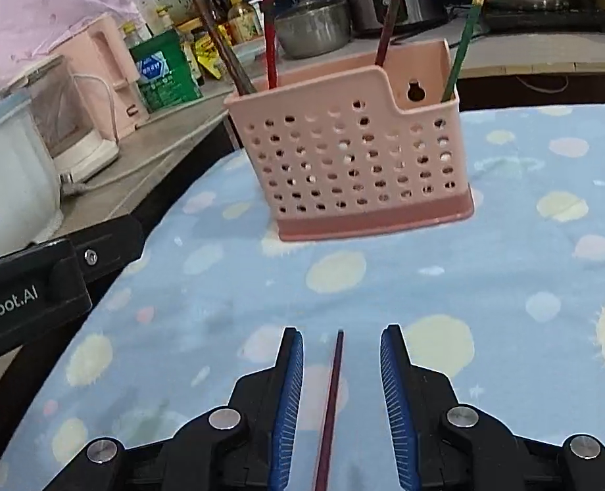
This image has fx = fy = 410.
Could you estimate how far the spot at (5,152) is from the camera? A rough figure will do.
roughly 38cm
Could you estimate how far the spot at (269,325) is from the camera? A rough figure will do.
roughly 31cm
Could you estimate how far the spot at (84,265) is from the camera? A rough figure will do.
roughly 12cm
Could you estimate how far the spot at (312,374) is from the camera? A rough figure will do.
roughly 26cm
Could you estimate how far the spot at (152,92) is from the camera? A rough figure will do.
roughly 78cm
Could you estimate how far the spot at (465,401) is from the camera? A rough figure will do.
roughly 21cm
